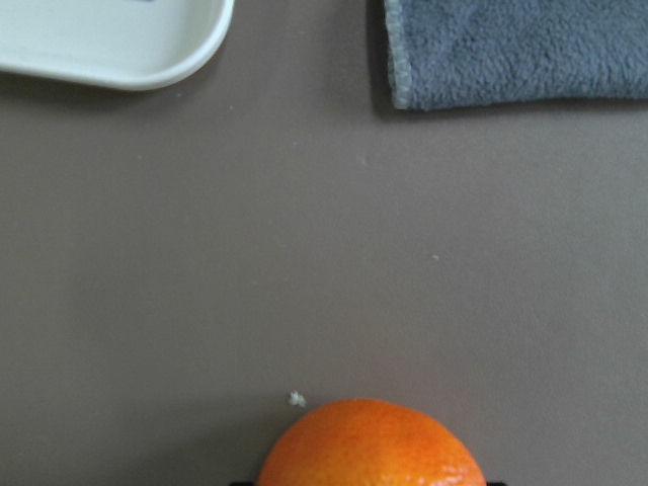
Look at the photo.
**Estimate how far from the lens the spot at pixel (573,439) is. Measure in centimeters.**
The camera is 16.8 centimeters from the spot at pixel (573,439).

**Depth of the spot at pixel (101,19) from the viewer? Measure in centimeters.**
17.2 centimeters from the camera.

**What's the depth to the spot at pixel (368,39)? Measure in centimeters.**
Approximately 17.5 centimeters.

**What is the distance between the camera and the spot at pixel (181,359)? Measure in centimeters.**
About 16.8 centimeters.

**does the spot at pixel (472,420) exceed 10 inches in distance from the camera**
No

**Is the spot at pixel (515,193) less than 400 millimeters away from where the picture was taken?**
Yes

